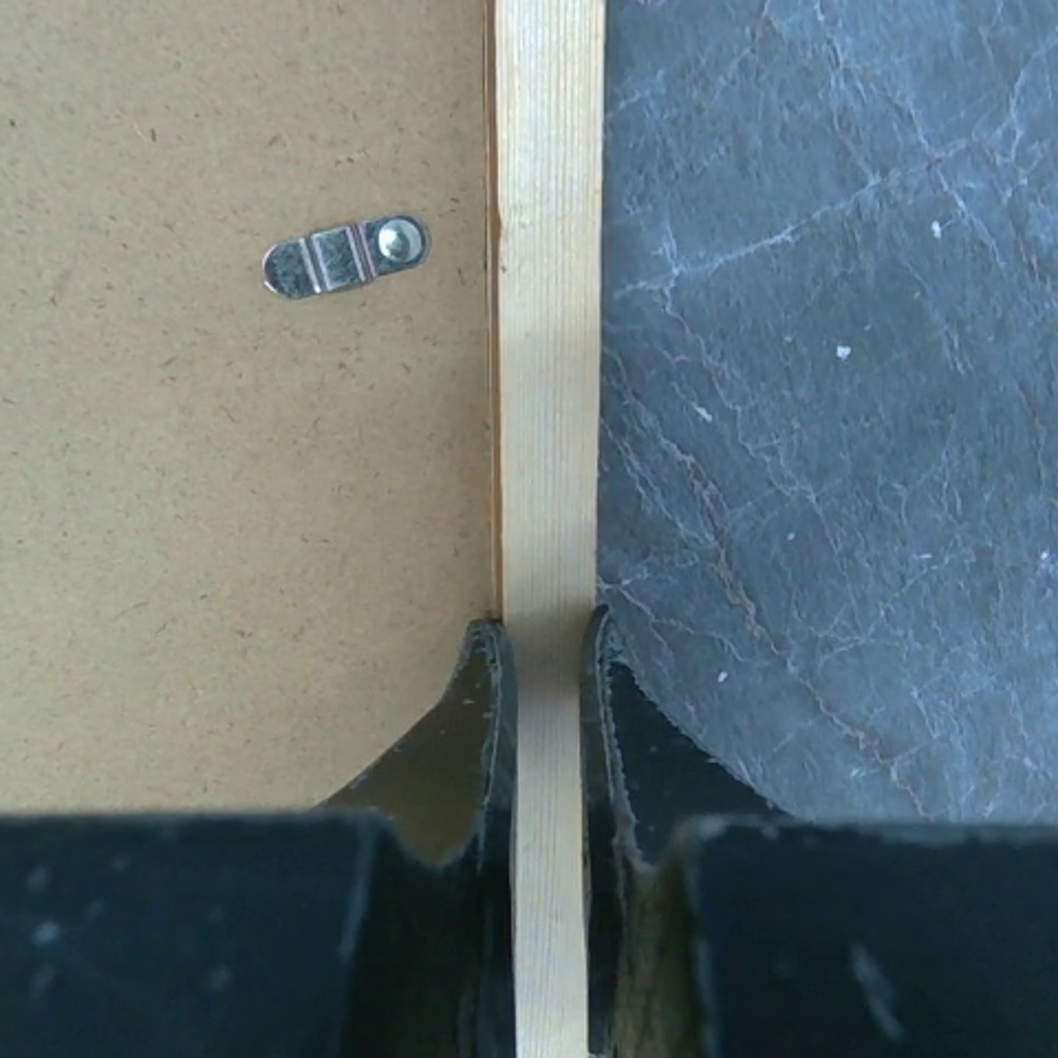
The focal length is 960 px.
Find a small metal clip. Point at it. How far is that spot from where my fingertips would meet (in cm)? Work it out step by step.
Where the fingertips would meet: at (556, 640), depth ≈ 15.0 cm
Small metal clip: at (333, 258), depth ≈ 13.0 cm
Ahead = object depth - fingertip depth = 13.0 - 15.0 = -2.0 cm
Right of the fingertips ≈ -3.0 cm
Down from the fingertips ≈ -5.4 cm
Distance = sqrt(ahead^2 + right^2 + down^2) = sqrt((-2.0)^2 + (-3.0)^2 + (-5.4)^2) = 6.5 cm
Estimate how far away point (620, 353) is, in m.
0.156
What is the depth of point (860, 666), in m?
0.186
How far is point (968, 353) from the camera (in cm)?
17.1
